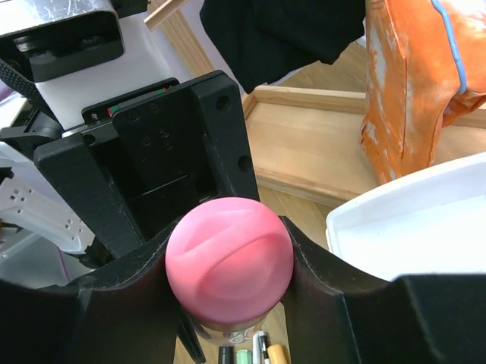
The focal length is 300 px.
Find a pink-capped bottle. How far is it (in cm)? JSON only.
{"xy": [230, 253], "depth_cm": 9.6}
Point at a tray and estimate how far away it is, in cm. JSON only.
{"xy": [307, 155], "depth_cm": 63.5}
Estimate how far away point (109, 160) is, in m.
0.149
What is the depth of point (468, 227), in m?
0.270
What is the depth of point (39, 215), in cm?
47.1
